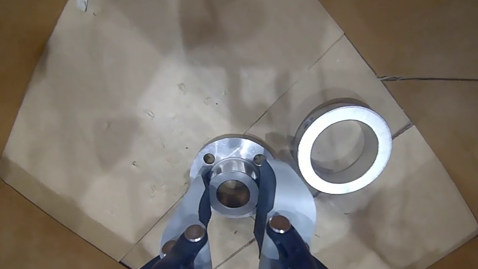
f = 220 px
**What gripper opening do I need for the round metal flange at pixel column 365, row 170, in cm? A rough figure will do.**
Close to 6 centimeters.

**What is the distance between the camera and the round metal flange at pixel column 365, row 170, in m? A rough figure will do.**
I'd say 0.13 meters.

